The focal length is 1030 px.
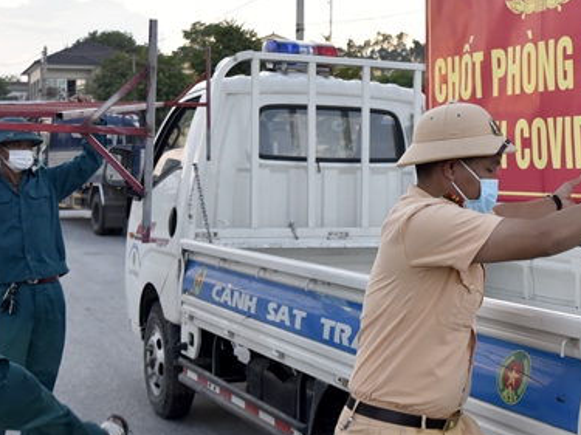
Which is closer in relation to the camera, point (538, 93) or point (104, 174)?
point (538, 93)

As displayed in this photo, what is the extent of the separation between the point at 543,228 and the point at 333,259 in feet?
13.7

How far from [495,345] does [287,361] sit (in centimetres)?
154

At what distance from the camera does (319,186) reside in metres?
6.77

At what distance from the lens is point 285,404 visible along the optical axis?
475cm

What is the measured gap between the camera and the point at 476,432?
2.99 meters

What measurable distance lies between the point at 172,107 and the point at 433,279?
12.8 feet

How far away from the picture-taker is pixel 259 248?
20.7ft

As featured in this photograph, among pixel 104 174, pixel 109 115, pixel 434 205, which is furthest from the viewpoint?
pixel 104 174

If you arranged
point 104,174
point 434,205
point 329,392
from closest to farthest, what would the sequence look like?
point 434,205, point 329,392, point 104,174

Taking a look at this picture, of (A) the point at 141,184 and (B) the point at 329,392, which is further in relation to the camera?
(A) the point at 141,184

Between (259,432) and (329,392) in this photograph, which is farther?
(259,432)

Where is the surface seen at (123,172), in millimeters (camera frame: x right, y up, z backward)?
(-805, 216, -5025)

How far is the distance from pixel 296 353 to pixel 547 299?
6.18 ft

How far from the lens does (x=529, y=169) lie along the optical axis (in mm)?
4612

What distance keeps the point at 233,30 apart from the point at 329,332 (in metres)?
20.6

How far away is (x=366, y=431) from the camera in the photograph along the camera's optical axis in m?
2.89

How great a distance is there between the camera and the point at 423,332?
284cm

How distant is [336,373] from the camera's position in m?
4.06

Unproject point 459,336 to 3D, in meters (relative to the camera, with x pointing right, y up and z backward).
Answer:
(0.48, -0.34, -2.87)

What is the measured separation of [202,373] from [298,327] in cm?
146

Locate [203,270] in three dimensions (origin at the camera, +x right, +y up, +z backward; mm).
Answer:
(-482, -295, -5772)

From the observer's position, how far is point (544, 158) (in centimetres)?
451
